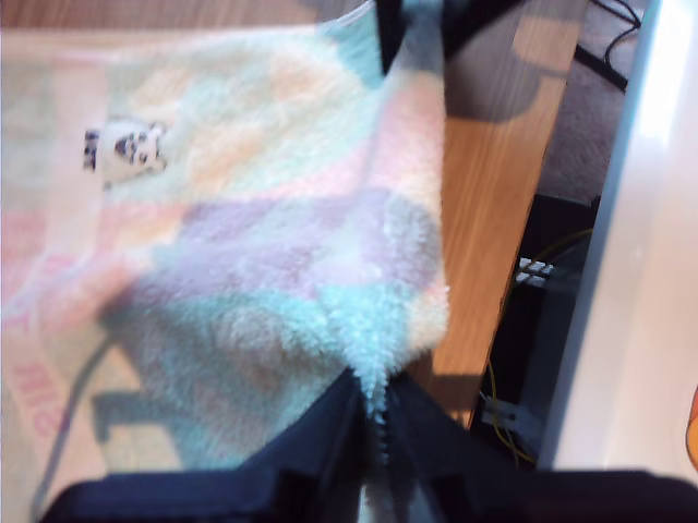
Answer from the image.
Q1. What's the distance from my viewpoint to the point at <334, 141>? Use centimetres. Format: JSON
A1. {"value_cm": 21.2}

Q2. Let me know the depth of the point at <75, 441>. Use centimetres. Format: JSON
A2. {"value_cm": 19.9}

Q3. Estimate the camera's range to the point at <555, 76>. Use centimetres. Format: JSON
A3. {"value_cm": 22.4}

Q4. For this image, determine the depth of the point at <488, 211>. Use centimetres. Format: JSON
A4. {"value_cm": 21.6}

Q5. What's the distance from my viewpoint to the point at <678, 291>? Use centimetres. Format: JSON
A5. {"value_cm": 20.3}

